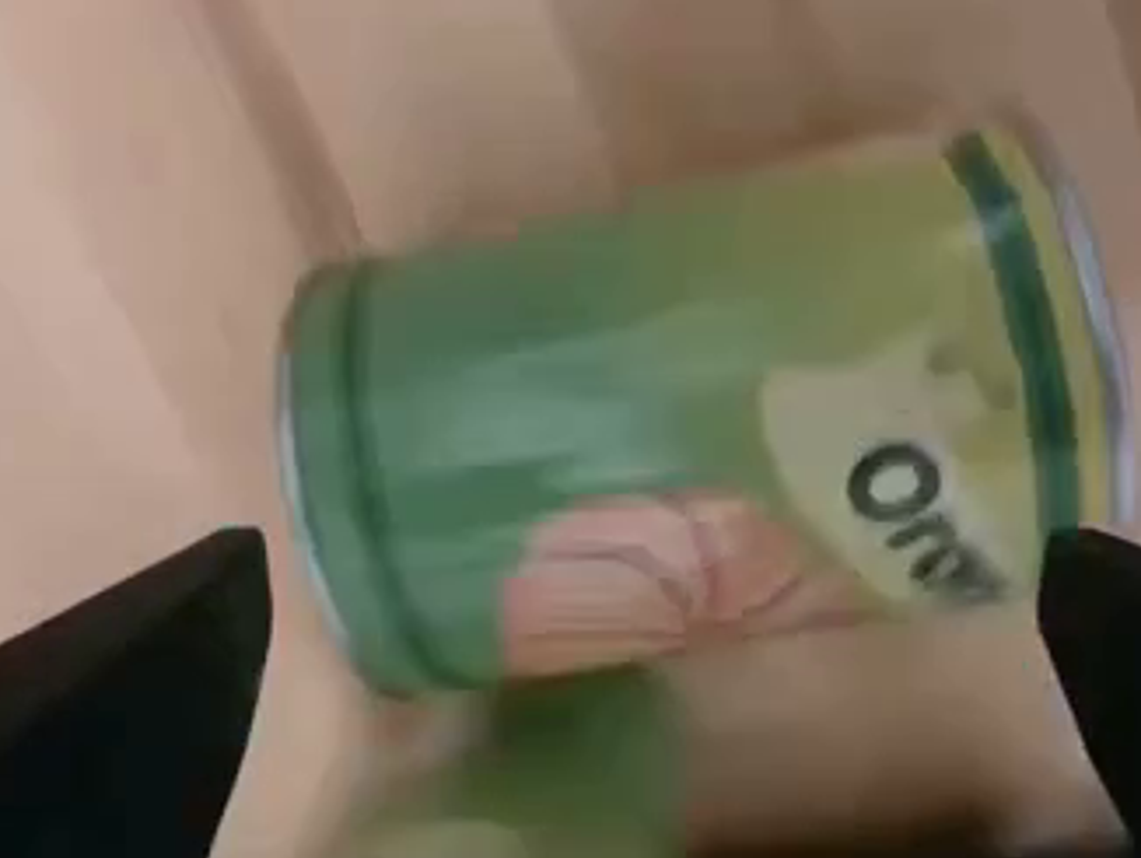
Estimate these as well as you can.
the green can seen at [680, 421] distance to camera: 134 millimeters
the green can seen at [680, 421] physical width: 56 millimeters
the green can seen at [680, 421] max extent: 100 millimeters
